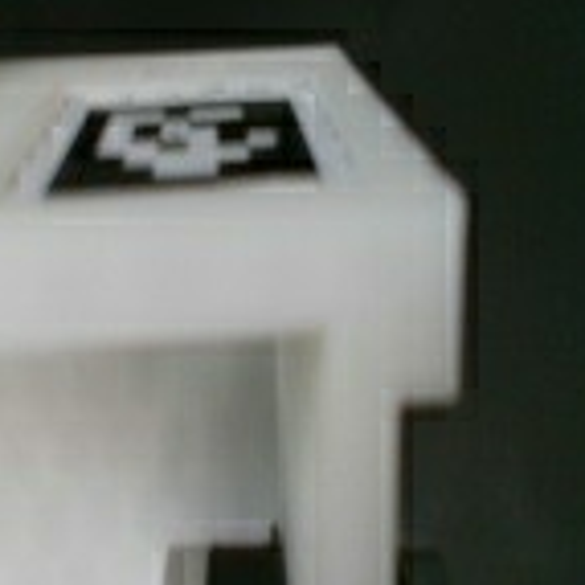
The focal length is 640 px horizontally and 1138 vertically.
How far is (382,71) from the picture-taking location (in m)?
0.13

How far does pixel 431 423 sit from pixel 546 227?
0.112 ft

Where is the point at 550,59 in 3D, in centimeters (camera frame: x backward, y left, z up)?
(-13.3, -5.2, 2.6)

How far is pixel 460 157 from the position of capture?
0.444 ft

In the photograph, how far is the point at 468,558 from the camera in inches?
6.22

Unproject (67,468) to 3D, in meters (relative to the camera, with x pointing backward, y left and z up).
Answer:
(-0.121, 0.043, -0.019)

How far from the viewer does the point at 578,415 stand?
0.15 m

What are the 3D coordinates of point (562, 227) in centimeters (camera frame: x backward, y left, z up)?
(-14.1, -5.7, 0.8)

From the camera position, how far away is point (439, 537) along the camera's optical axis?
15.6 centimetres

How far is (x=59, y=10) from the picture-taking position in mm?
120

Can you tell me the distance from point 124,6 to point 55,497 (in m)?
0.05

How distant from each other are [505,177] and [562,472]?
45 millimetres

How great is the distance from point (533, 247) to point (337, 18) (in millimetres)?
52

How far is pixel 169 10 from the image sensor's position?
0.400ft

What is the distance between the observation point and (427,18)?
128 mm

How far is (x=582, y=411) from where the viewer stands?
0.15 meters
